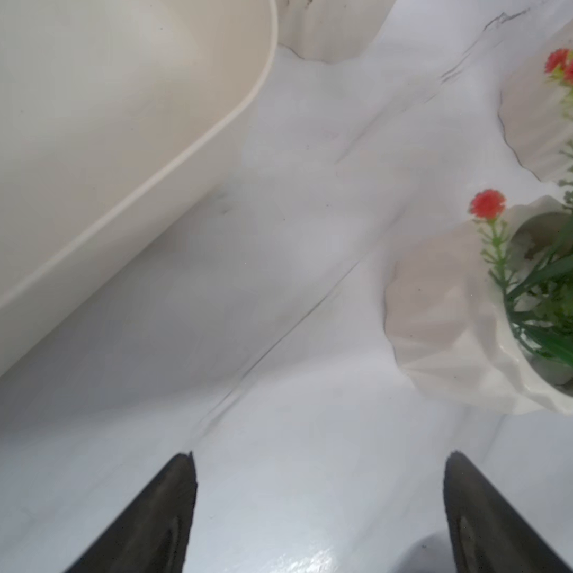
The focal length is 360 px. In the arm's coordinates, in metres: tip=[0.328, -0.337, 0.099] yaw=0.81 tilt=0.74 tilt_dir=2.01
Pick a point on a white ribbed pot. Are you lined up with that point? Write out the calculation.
White ribbed pot: at (334, 0)
Going straight down, the gripper lands at: (265, 420)
Gap right in the picture ≈ 0.020 m
Gap up in the picture ≈ 0.195 m
Picture right, in the arm's axes = (cos(yaw), sin(yaw)) = (cos(0.81), sin(0.81)) = (0.689, 0.724)
Picture up, in the arm's axes = (-sin(yaw), cos(yaw)) = (-0.724, 0.689)
Move = gap right × picture right + gap up × picture up = 0.020 × (0.689, 0.724) + 0.195 × (-0.724, 0.689) = (-0.127, 0.149) m
Goal = tip + move = (0.328, -0.337) + (-0.127, 0.149) = (0.201, -0.188) m
Distance to move = √((-0.127)² + 0.149²) = 0.196 m
Lined up (within 0.02 m)? 0.196 ≥ 0.02, so no
